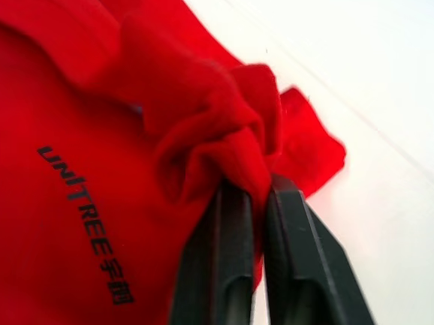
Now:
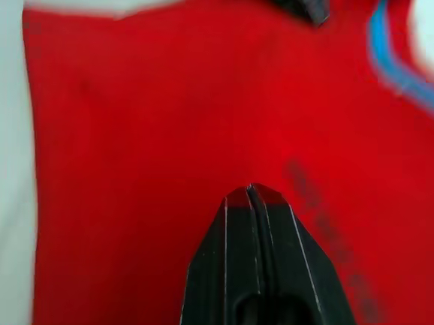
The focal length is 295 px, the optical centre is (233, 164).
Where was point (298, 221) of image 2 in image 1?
on the gripper
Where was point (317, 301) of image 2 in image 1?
on the gripper
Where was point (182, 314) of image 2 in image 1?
on the gripper
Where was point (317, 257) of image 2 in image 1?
on the gripper
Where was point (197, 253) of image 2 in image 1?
on the gripper
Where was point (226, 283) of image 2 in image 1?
on the gripper
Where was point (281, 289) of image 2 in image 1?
on the gripper
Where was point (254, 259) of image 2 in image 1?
on the gripper
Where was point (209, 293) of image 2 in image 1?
on the gripper
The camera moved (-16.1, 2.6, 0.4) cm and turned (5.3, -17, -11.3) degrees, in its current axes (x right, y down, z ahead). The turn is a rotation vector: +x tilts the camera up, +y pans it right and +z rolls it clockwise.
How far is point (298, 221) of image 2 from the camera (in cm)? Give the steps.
Match in image 1: it moves with the camera, so can't triangulate
Estimated depth ~ 6.9 cm
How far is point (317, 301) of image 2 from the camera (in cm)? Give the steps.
Match in image 1: it moves with the camera, so can't triangulate
Estimated depth ~ 5.4 cm
